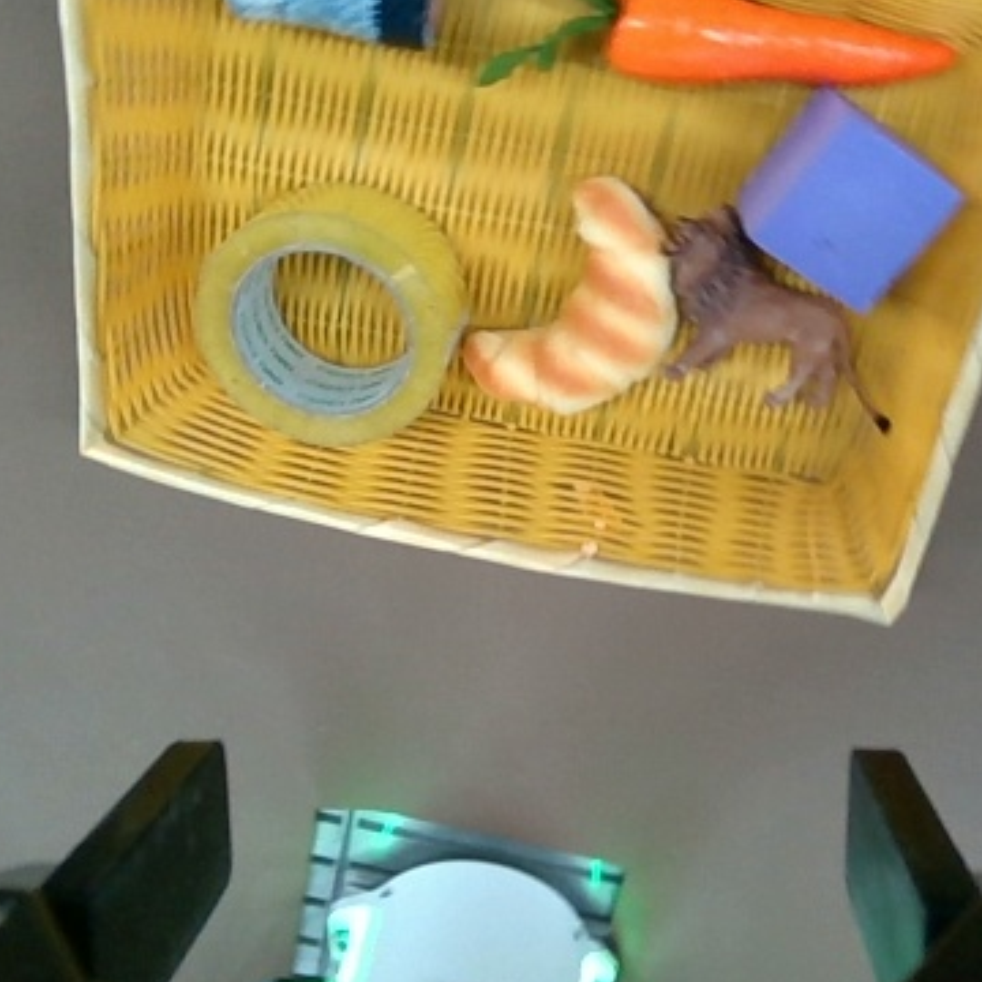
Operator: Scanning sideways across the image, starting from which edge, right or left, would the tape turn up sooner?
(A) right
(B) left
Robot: (B) left
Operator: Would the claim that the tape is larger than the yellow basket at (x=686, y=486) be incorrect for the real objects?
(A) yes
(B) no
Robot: (A) yes
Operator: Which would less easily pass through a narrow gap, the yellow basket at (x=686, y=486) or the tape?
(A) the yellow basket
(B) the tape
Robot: (A) the yellow basket
